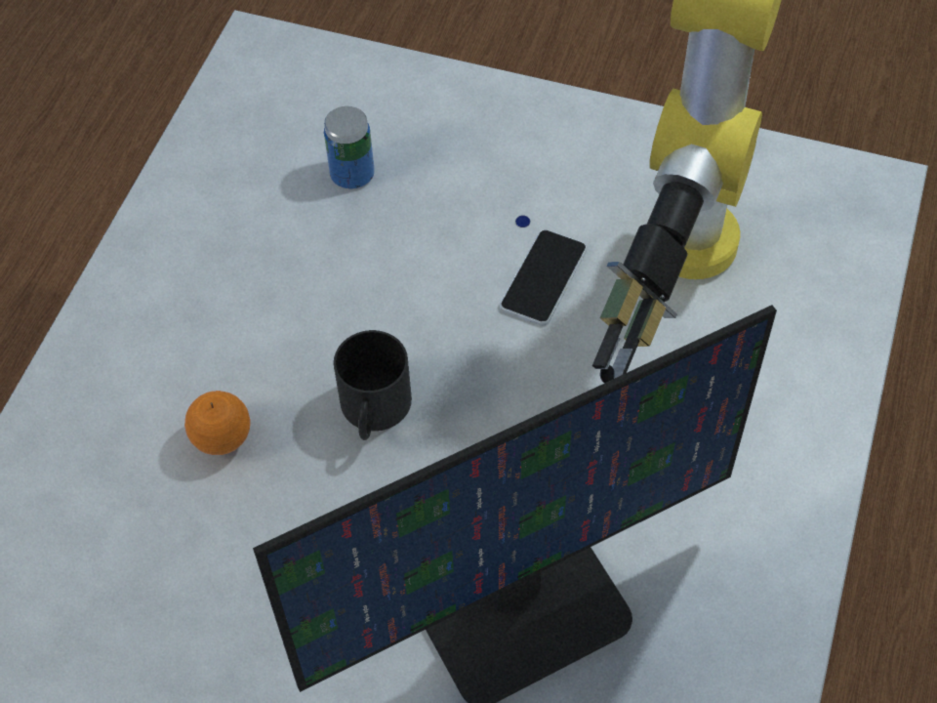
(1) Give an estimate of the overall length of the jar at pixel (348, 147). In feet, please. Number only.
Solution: 0.4
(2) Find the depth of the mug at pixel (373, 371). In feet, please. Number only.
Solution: 6.2
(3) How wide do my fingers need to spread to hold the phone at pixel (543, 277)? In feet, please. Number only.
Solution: 0.2
